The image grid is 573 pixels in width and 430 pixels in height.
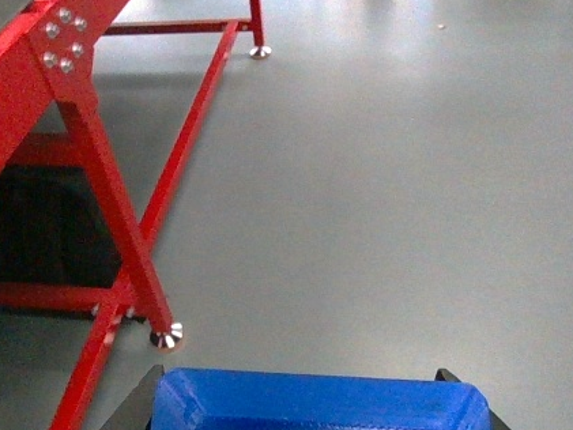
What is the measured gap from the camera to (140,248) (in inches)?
40.82

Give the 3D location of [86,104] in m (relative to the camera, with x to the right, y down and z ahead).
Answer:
(-0.295, -0.163, 0.800)

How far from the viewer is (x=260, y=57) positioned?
2.263 meters

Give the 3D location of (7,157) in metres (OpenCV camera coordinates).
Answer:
(-0.327, -0.068, 0.628)

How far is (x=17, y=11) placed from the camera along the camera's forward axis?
0.693 metres

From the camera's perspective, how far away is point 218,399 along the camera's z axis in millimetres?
65

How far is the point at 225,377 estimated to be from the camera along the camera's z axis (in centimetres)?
6.9

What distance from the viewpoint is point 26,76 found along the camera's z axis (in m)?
0.664

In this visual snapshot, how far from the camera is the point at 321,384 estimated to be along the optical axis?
0.071m

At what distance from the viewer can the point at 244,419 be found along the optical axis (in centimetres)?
6.3

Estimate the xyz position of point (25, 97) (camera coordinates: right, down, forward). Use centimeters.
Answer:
(-32.1, -14.5, 66.2)

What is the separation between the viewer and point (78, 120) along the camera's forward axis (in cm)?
80.2
